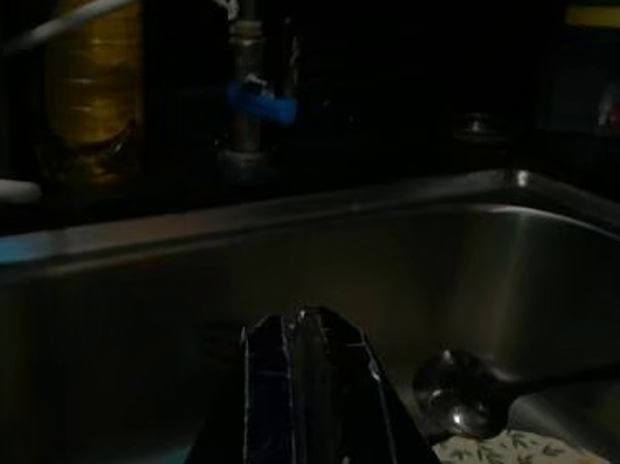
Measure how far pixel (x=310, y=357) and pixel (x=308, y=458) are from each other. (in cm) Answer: 2 centimetres
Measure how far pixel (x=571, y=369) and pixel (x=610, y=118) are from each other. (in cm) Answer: 25 centimetres
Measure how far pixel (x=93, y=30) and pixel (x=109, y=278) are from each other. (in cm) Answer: 16 centimetres
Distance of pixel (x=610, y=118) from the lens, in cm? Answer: 66 centimetres
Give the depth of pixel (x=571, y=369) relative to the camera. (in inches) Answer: 22 inches
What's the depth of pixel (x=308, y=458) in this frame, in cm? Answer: 7 centimetres
